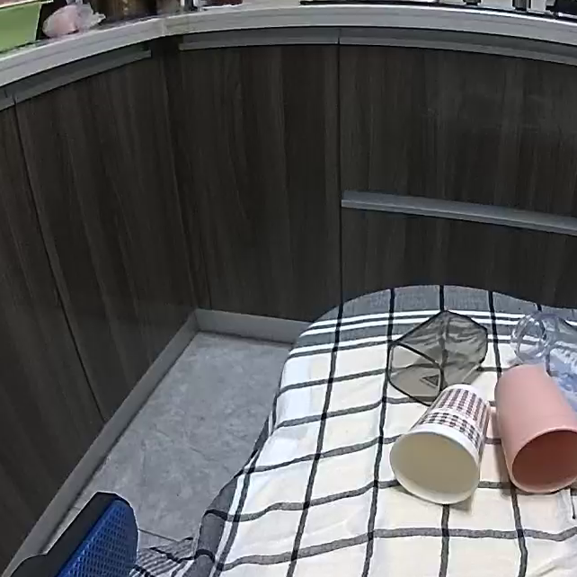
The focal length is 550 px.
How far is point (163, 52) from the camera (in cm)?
100.1
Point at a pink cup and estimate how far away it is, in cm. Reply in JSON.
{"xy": [542, 434], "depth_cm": 41.4}
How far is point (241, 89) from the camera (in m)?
1.033
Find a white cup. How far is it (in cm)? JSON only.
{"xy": [438, 458], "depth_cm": 42.0}
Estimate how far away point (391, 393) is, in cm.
55.3
